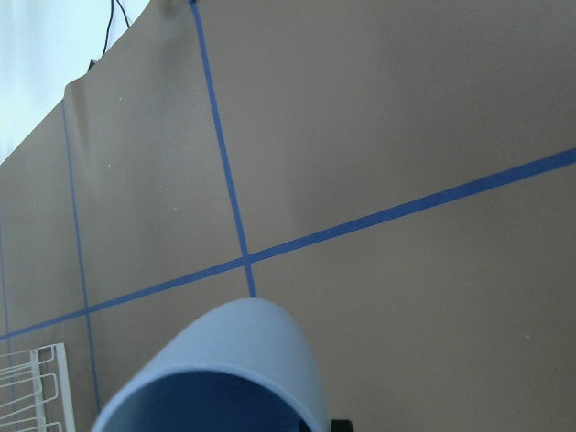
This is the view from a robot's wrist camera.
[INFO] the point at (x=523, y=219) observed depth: 11.9 inches
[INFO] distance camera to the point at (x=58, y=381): 30.9 inches
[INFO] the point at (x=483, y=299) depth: 12.5 inches
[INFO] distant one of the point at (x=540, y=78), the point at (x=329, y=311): the point at (x=329, y=311)
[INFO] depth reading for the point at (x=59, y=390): 30.8 inches
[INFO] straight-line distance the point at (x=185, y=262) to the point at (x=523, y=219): 15.5 inches
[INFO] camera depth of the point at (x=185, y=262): 21.6 inches
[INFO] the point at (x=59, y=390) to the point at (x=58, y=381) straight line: 0.7 inches
